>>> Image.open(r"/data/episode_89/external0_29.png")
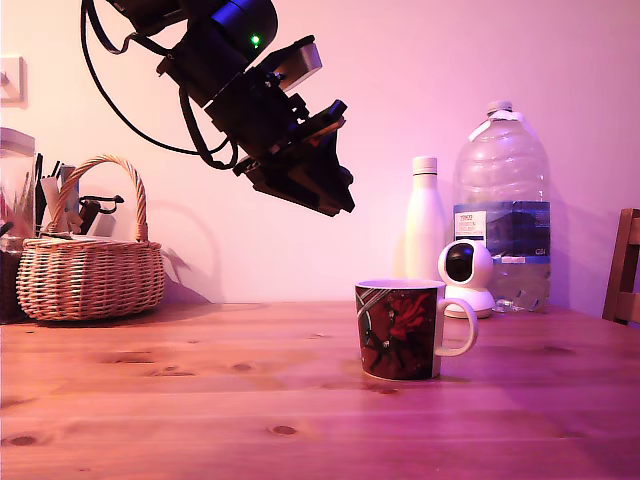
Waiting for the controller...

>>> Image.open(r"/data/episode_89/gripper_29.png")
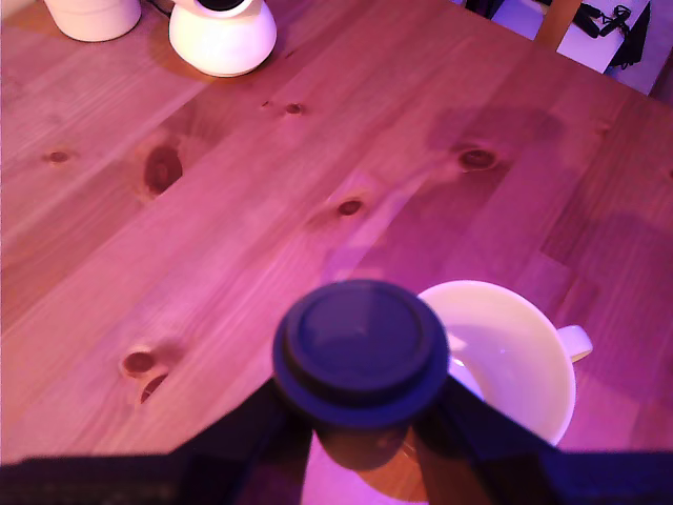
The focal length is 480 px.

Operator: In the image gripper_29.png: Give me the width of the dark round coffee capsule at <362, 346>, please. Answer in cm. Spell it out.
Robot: Three centimetres
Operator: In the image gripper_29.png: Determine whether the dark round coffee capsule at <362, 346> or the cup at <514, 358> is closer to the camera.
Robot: The dark round coffee capsule
